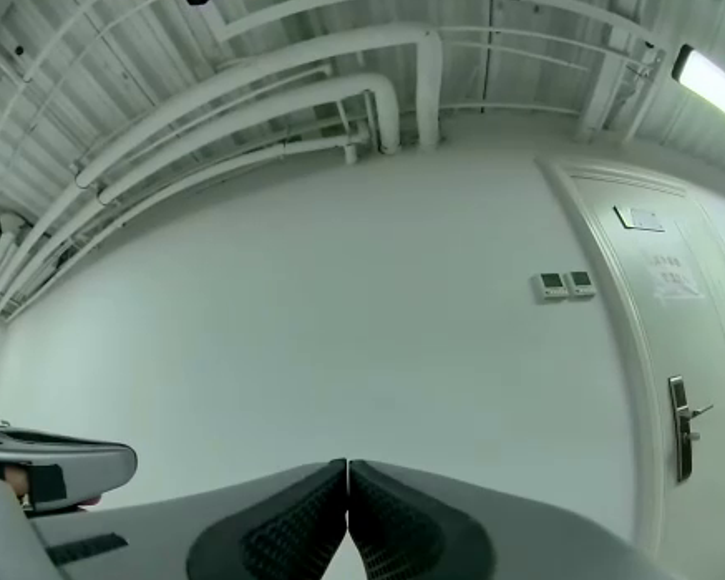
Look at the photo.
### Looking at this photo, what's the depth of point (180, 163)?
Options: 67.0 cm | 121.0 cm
121.0 cm

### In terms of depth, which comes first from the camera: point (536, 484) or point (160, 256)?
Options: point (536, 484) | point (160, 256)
point (536, 484)

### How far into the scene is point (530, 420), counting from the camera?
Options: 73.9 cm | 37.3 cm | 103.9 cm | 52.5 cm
52.5 cm

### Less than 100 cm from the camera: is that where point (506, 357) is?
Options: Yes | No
Yes

